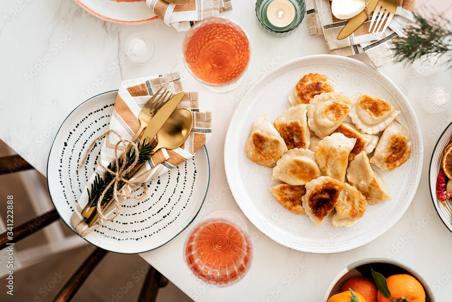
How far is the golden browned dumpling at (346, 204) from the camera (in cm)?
66.7
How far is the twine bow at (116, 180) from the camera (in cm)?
62.9
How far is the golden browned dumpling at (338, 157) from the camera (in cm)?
65.8
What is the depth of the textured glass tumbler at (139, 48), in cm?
69.2
